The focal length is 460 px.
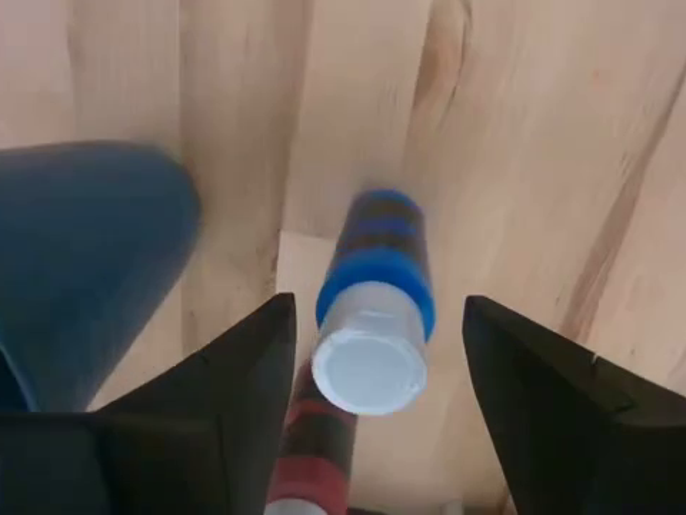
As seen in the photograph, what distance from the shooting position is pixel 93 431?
34 mm

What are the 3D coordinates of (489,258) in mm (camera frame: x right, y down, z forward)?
(62, 0, 195)

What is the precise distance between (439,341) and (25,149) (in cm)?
17.6

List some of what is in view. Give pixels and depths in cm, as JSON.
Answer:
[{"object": "blue paint bottle", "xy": [372, 306], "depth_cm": 10.7}, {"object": "dark blue cup", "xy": [26, 272], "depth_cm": 9.6}]

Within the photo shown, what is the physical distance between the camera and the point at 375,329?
10.2 centimetres

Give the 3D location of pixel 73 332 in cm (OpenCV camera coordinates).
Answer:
(-6.2, 1.7, 10.5)

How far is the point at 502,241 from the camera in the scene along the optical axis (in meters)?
0.19

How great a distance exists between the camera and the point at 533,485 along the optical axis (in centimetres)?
7.5

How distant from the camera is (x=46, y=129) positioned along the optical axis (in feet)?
0.65

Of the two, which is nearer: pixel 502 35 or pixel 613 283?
pixel 502 35

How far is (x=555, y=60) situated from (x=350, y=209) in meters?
0.09

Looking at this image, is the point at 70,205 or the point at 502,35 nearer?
the point at 70,205

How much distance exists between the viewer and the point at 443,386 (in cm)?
22.4

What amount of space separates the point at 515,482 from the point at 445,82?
138 millimetres

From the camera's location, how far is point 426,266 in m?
0.14

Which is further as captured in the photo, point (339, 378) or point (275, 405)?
point (339, 378)

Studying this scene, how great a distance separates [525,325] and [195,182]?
15.6 centimetres

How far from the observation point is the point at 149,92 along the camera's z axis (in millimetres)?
185
